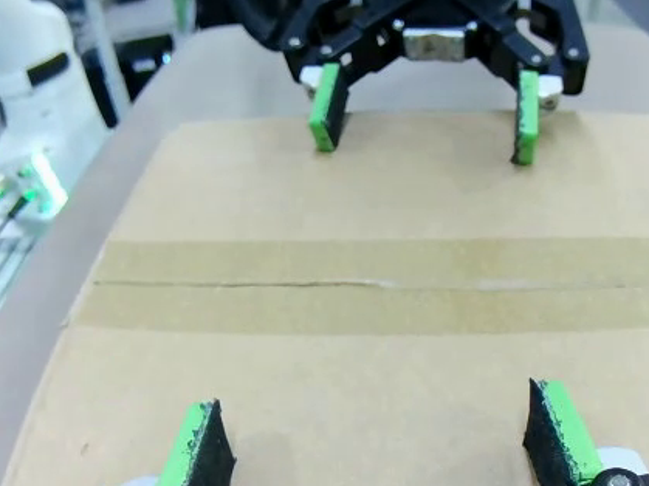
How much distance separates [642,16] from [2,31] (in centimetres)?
358.8

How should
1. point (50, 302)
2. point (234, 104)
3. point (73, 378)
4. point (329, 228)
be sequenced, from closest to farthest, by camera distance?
point (73, 378)
point (329, 228)
point (50, 302)
point (234, 104)

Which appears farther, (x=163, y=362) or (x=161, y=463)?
(x=163, y=362)

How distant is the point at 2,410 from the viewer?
0.292 m

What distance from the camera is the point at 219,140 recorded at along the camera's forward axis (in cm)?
27.5

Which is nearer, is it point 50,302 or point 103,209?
point 50,302

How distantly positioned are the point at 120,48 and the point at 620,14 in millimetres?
2869

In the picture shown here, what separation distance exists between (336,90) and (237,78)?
333 millimetres

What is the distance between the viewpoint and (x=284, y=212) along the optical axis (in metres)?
0.227

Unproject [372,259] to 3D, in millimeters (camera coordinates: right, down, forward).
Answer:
(17, 6, 203)

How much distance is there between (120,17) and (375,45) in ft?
10.404

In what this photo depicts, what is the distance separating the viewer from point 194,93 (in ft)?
1.784

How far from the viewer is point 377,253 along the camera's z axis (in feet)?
0.672

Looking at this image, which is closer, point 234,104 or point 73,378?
point 73,378

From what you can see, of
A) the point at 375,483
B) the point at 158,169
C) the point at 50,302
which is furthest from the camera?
the point at 50,302

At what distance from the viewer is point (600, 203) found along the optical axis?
0.213 m

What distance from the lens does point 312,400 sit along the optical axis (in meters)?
0.162

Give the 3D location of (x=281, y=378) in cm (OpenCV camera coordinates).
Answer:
(-1.4, 4.1, 16.9)

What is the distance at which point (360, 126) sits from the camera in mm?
271

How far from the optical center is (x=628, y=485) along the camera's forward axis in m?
0.082

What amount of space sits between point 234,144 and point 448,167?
10.3 cm

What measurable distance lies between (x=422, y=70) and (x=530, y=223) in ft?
1.262

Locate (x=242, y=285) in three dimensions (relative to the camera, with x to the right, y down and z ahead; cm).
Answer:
(-2.9, 1.5, 20.0)
